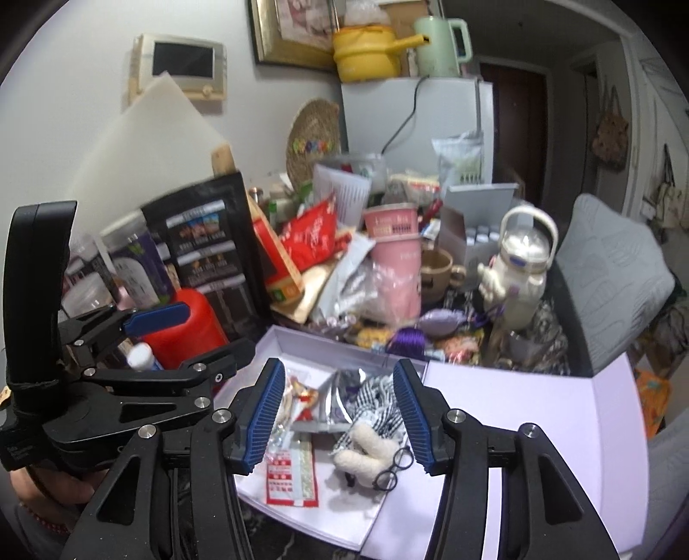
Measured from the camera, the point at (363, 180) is 0.436 metres away.
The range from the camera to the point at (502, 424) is 0.202 metres.
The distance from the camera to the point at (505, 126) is 2.402 metres.
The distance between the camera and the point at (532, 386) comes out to 0.224 metres.
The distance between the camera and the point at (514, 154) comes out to 2.559 metres.
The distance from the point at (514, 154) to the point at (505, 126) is 0.393 metres.
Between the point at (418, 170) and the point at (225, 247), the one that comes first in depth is the point at (225, 247).
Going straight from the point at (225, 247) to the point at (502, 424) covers 0.380 metres.
